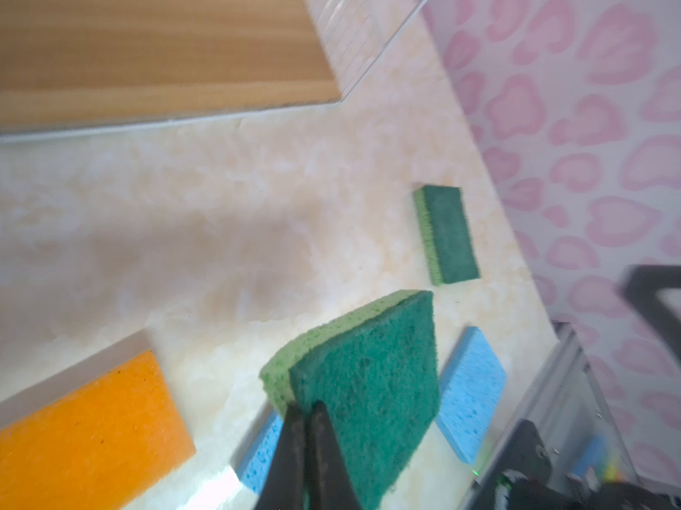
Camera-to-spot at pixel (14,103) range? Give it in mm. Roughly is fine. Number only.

154

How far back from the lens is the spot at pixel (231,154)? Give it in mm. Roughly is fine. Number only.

245

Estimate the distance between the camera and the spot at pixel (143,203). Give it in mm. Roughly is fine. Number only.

197

